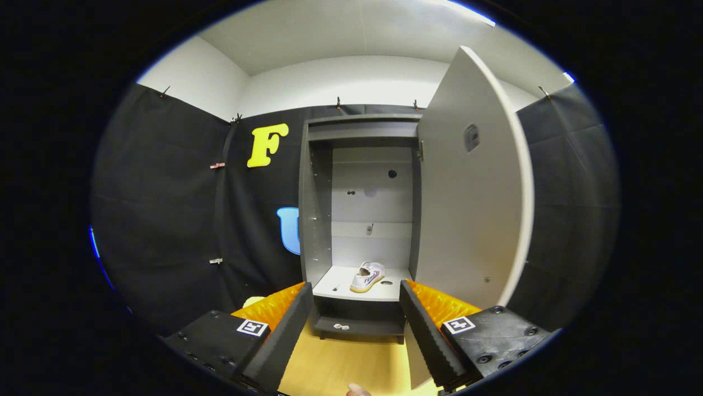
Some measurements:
The shoe cabinet at x=358, y=221 or the spot at x=283, y=277: which one is farther away from the camera?
[1] the spot at x=283, y=277
[2] the shoe cabinet at x=358, y=221
[1]
How far into the scene is the spot at x=202, y=219, counting from the camera?
[1] 3.62 meters
[2] 0.80 meters
[3] 1.70 meters
[2]
Okay, how far behind the spot at x=397, y=149 does the spot at x=293, y=165 sit?
[1] 0.34 meters
[2] 0.20 meters
[2]
Give me the range from the camera to the spot at x=406, y=102.
[1] 1.06 meters
[2] 0.34 meters
[3] 0.19 meters
[4] 0.60 meters
[1]
What's the depth of the single white shoe at x=367, y=276 in this frame?
[1] 0.58 meters
[2] 0.38 meters
[3] 0.16 meters
[4] 0.25 meters
[1]
